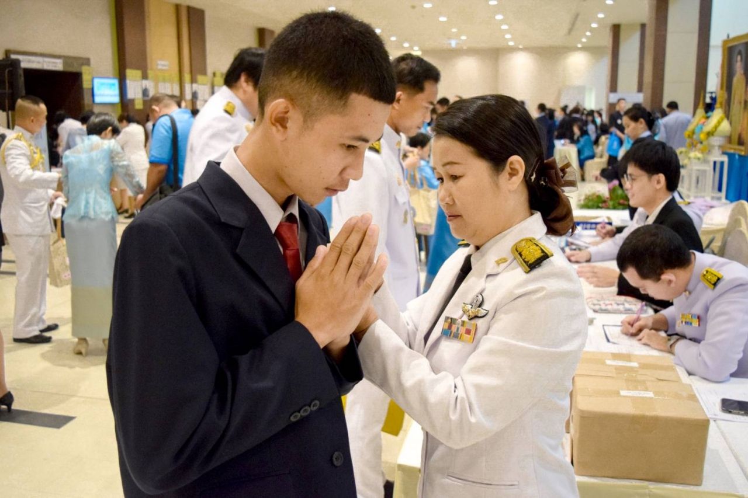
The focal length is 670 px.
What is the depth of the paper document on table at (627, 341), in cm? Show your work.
Edge pixels: (604, 324), (644, 353)
Actual span ~ 19.6 cm
Apparent span = sqrt((644 - 604)**2 + (353 - 324)**2) = 49 px
Depth = focal length * actual span / apparent span = 670 * 19.6 / 49 = 268.0 cm
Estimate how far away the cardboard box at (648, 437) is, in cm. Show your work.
Edge pixels: (569, 425), (709, 425)
Actual span ~ 36.3 cm
Apparent span = 709 - 569 = 140 px
Depth = focal length * actual span / apparent span = 670 * 36.3 / 140 = 173.7 cm
